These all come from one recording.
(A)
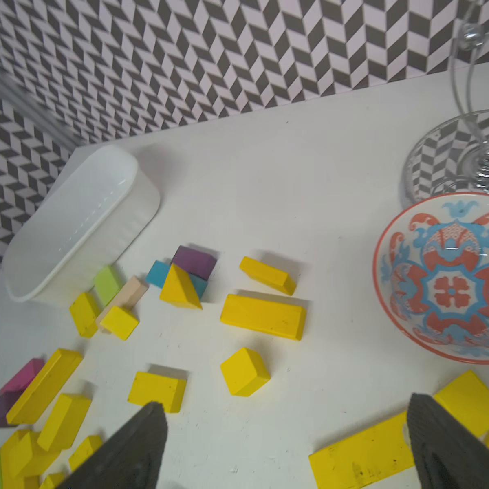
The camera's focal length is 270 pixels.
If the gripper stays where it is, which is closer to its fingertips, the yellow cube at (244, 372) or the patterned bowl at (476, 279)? the yellow cube
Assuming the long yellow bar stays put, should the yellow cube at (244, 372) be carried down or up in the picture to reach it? down
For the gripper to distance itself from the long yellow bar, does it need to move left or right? left
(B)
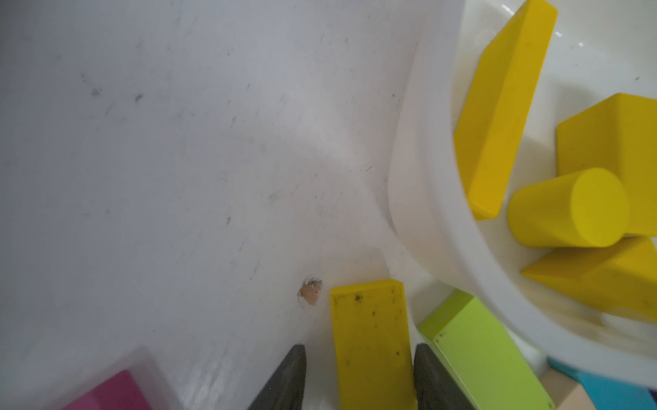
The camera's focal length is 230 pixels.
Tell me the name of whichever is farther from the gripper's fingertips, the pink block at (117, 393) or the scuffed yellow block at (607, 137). the scuffed yellow block
